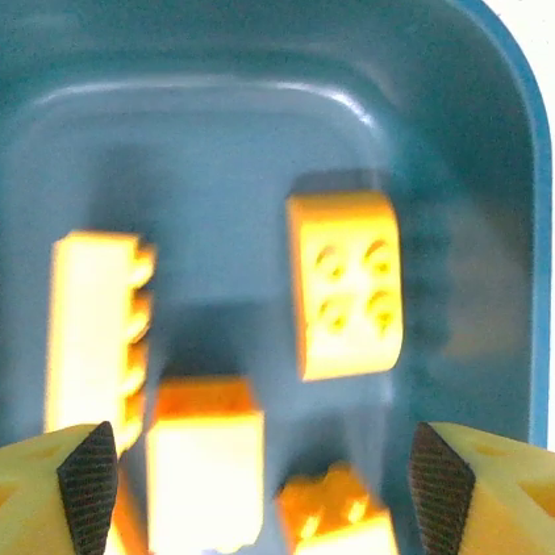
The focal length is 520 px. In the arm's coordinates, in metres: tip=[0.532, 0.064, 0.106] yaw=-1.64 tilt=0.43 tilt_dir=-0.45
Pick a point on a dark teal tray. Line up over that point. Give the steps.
Dark teal tray: pixel (36, 88)
Where the gripper would land: (219, 341)
Error right in the image ~ -0.056 m
Error up in the image ~ 0.083 m
Image right, in the arm's axes = (cos(yaw), sin(yaw)) = (cos(-1.64), sin(-1.64)) = (-0.069, -0.998)
Image up, in the arm's axes = (-sin(yaw), cos(yaw)) = (0.998, -0.069)
Move = error right * image right + error up * image up = -0.056 * (-0.069, -0.998) + 0.083 * (0.998, -0.069) = (0.087, 0.050) m
Target = tip + move = (0.532, 0.064) + (0.087, 0.050) = (0.619, 0.114) m
Distance to move = sqrt(0.087**2 + 0.050**2) = 0.100 m
Already lined up (within 0.02 m)? 0.100 >= 0.02, so no
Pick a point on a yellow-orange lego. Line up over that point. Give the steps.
Yellow-orange lego: pixel (342, 233)
Where the gripper would land: (219, 341)
Error right in the image ~ 0.037 m
Error up in the image ~ 0.038 m
Image right, in the arm's axes = (cos(yaw), sin(yaw)) = (cos(-1.64), sin(-1.64)) = (-0.069, -0.998)
Image up, in the arm's axes = (-sin(yaw), cos(yaw)) = (0.998, -0.069)
Move = error right * image right + error up * image up = 0.037 * (-0.069, -0.998) + 0.038 * (0.998, -0.069) = (0.035, -0.040) m
Target = tip + move = (0.532, 0.064) + (0.035, -0.040) = (0.567, 0.024) m
Distance to move = sqrt(0.035**2 + (-0.040)**2) = 0.053 m
Already lined up (within 0.02 m)? 0.053 >= 0.02, so no
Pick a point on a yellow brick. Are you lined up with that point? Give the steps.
Yellow brick: pixel (337, 528)
Where the gripper would land: (219, 341)
Error right in the image ~ 0.034 m
Error up in the image ~ -0.055 m
Image right, in the arm's axes = (cos(yaw), sin(yaw)) = (cos(-1.64), sin(-1.64)) = (-0.069, -0.998)
Image up, in the arm's axes = (-sin(yaw), cos(yaw)) = (0.998, -0.069)
Move = error right * image right + error up * image up = 0.034 * (-0.069, -0.998) + (-0.055) * (0.998, -0.069) = (-0.057, -0.030) m
Target = tip + move = (0.532, 0.064) + (-0.057, -0.030) = (0.475, 0.034) m
Distance to move = sqrt((-0.057)**2 + (-0.030)**2) = 0.064 m
Lined up (within 0.02 m)? 0.064 >= 0.02, so no
